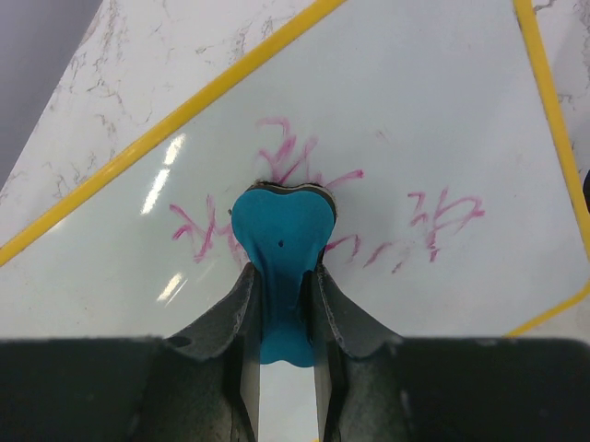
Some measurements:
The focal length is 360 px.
### Camera distance of the blue eraser at column 281, row 230? In centimeters, please.
The depth is 12.7 centimetres.

### Now determine: point column 205, row 49 or point column 231, row 351, which is farther from the camera?
My answer is point column 205, row 49.

### Point column 325, row 209 — depth? In centimeters, please.
Approximately 12.7 centimetres.

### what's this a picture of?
a black gripper is holding a teal object against a white board that has writing on it.

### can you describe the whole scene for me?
a white board with yellow edging lies at an angle on a pale, speckled surface, with pink scribbles across its middle. a dark gripper comes in from the bottom and holds a teal object over the scribbles. a few bright reflections show on the left side of the board.

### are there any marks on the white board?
yes, there are pinkish scribbles on it.

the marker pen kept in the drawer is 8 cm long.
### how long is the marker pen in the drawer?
8 cm

